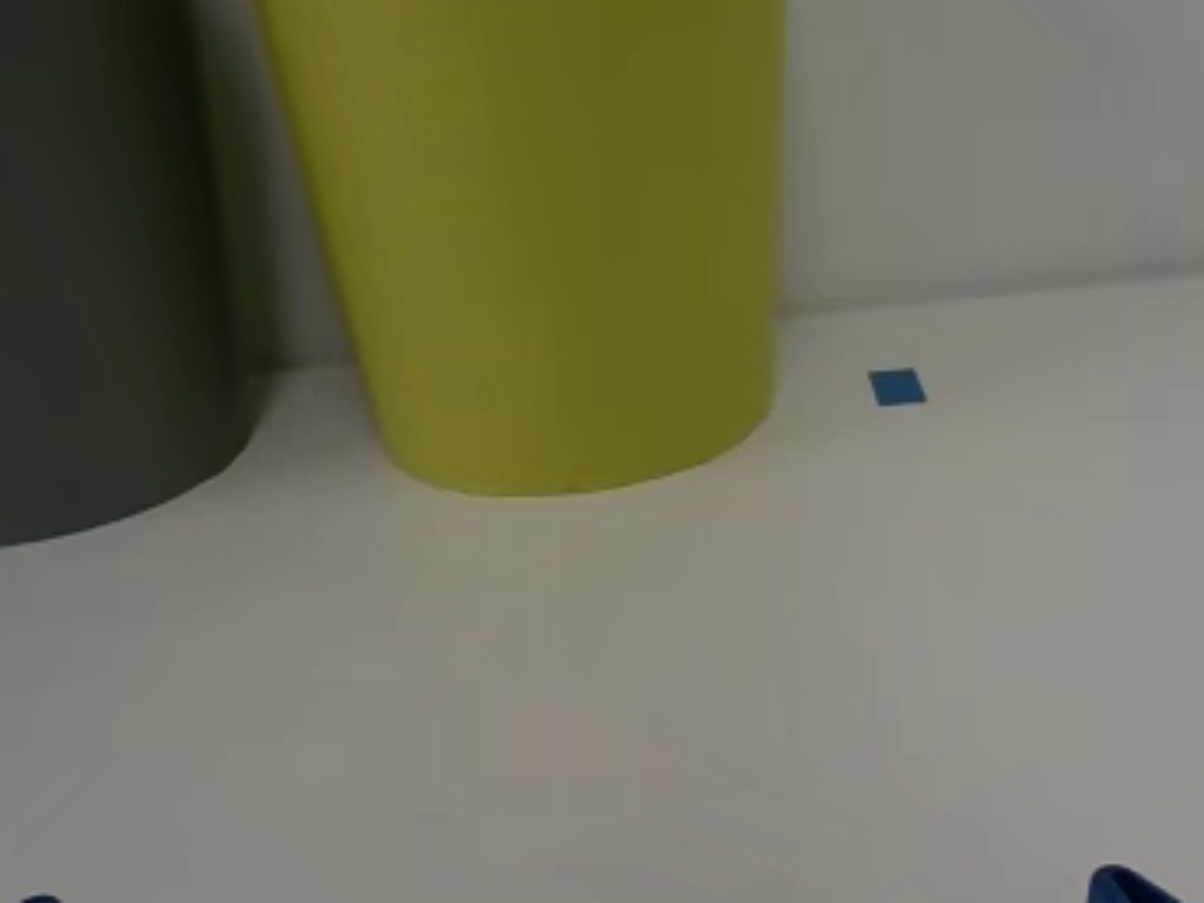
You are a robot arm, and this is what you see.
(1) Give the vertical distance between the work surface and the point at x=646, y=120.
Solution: 0.128 meters
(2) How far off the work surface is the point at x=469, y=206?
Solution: 0.107 meters
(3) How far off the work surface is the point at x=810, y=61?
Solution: 0.113 meters
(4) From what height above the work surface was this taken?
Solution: 0.204 meters
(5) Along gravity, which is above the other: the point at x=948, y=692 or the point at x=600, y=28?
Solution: the point at x=600, y=28
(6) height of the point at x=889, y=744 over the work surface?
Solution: 0.000 meters
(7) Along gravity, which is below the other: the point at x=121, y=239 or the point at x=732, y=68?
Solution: the point at x=121, y=239
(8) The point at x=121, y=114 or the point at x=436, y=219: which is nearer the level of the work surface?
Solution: the point at x=436, y=219
